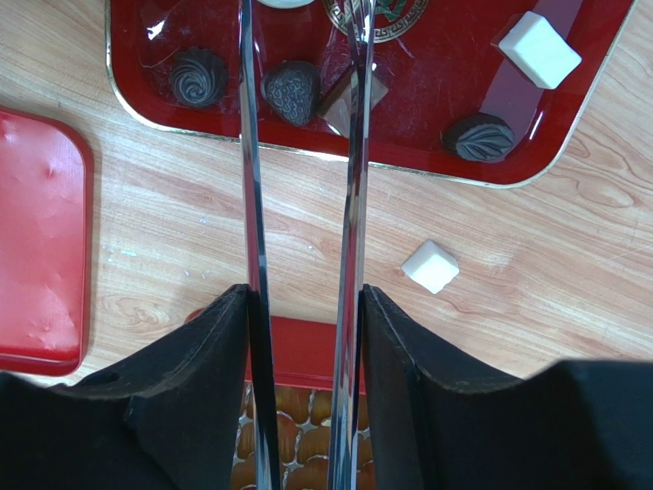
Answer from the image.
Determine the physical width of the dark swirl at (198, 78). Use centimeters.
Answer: 2.8 centimeters
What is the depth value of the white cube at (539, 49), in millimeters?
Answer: Looks like 214 millimeters.
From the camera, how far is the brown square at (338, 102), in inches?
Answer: Somewhere near 8.7 inches.
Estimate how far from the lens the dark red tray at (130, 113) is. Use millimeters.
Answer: I'd estimate 216 millimeters.
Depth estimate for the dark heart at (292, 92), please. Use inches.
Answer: About 8.5 inches from the camera.
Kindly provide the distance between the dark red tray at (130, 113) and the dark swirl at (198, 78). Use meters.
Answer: roughly 0.038 meters
